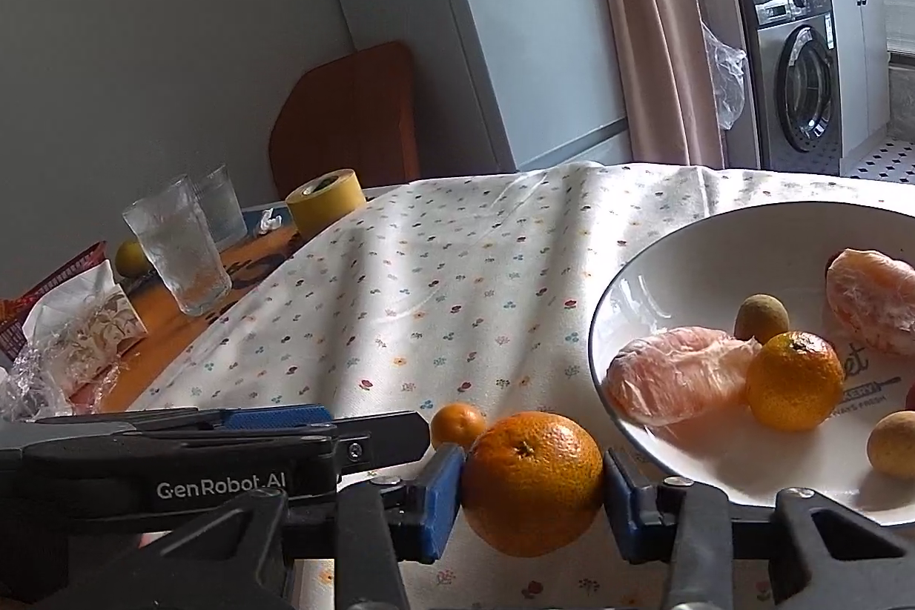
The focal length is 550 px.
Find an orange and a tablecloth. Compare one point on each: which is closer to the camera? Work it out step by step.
Orange: at (533, 482), depth ≈ 11.5 cm
Tablecloth: at (446, 295), depth ≈ 36.5 cm
Depths: 11.5 < 36.5
Closer: orange
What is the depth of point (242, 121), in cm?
111.3
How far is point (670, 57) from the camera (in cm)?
107.9
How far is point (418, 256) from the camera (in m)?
0.424
